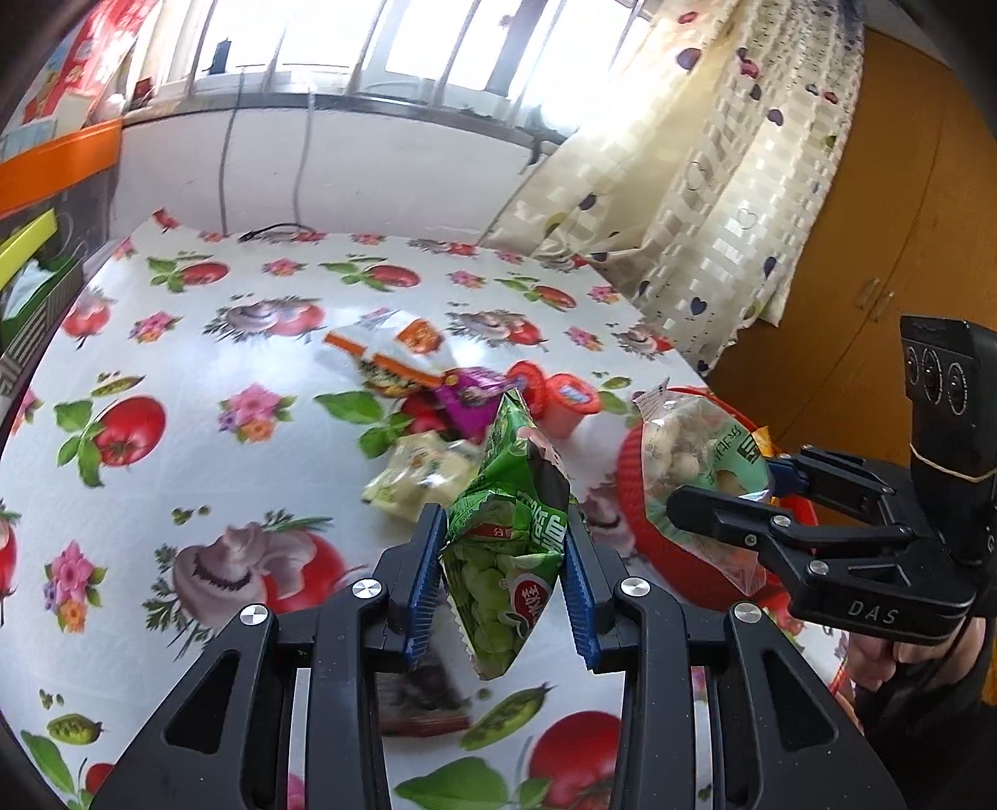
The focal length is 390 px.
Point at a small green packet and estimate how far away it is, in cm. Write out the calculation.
Location: (503, 549)
Endpoints: (449, 525), (563, 546)
Apparent size = sqrt((563 - 449)^2 + (546 - 525)^2) = 116 px
Physical size ≈ 3.2 cm
Depth = focal length * physical size / apparent size = 390 * 3.2 / 116 = 10.8 cm
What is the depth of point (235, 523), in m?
0.155
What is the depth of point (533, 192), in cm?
53.0
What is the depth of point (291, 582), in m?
0.148
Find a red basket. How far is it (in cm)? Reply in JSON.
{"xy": [693, 577], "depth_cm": 19.7}
